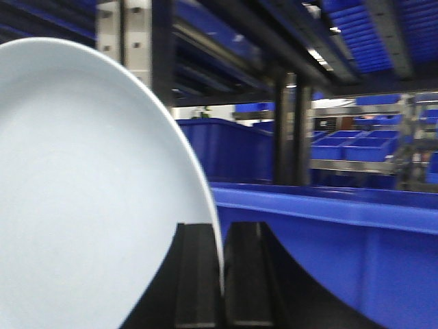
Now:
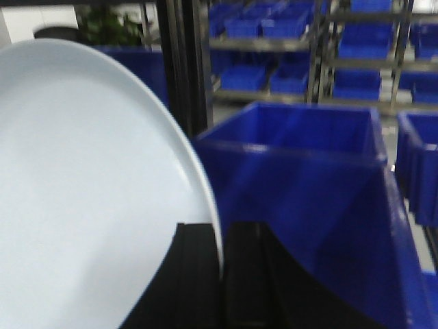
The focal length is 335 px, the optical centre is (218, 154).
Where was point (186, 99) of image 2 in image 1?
[292, 171]
